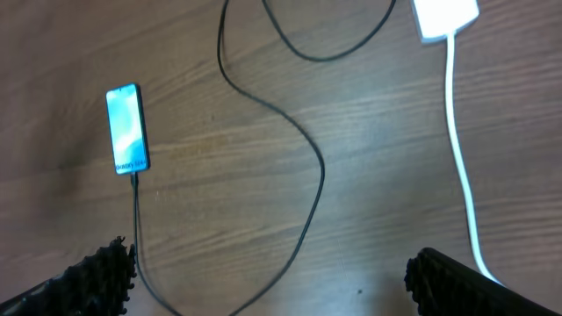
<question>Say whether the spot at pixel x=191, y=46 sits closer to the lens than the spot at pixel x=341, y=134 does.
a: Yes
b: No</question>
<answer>b</answer>
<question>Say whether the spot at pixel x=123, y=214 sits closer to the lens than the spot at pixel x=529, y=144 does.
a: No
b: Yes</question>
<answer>a</answer>
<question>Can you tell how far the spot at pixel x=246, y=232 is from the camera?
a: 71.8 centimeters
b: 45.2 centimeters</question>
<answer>b</answer>
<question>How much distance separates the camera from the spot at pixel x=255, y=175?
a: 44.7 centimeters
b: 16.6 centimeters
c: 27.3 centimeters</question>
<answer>a</answer>
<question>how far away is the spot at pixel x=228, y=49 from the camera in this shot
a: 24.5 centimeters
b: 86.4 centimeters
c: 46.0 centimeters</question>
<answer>c</answer>
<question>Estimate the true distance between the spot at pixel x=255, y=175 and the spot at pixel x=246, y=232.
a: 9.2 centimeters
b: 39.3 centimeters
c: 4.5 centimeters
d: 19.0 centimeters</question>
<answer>a</answer>
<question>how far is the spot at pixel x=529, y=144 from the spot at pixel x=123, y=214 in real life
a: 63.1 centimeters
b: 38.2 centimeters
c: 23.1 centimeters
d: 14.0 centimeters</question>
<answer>a</answer>
